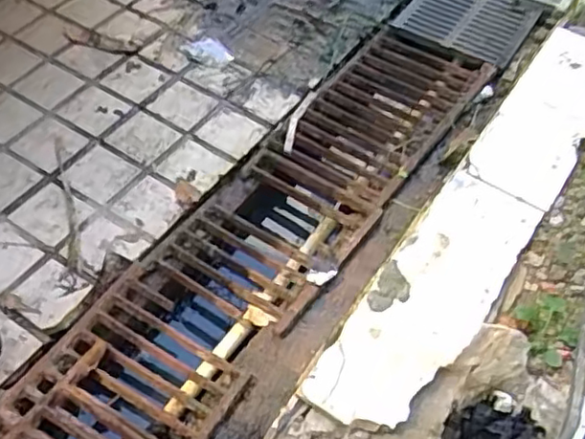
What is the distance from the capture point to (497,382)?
701 millimetres

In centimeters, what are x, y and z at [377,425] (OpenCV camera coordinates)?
(8.5, 20.7, 65.3)

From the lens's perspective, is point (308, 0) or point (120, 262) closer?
point (120, 262)

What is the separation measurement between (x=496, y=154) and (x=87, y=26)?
92.5 centimetres

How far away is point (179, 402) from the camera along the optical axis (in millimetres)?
861

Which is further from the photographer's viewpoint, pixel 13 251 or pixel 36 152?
pixel 36 152

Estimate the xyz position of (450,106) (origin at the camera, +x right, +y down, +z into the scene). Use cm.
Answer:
(29.6, -21.1, 130.5)

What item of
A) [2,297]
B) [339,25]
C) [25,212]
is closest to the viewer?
[2,297]

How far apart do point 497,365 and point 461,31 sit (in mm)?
921

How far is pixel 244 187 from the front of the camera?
1.14 m

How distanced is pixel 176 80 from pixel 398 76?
43.9cm

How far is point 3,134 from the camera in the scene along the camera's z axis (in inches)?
45.79

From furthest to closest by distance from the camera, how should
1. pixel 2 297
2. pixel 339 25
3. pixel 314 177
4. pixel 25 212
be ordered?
pixel 339 25 > pixel 314 177 > pixel 25 212 > pixel 2 297

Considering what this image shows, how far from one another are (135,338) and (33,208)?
0.30m

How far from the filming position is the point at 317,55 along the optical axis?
137.2cm

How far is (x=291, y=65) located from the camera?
1342 millimetres

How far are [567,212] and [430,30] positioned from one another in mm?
703

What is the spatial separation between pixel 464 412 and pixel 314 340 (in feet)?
0.92

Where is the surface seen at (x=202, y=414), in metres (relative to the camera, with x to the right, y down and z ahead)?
(-0.118, 0.256, 0.838)

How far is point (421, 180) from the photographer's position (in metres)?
1.19

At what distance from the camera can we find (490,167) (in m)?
0.89

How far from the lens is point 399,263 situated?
0.78 m

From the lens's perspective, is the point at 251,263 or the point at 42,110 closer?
the point at 251,263
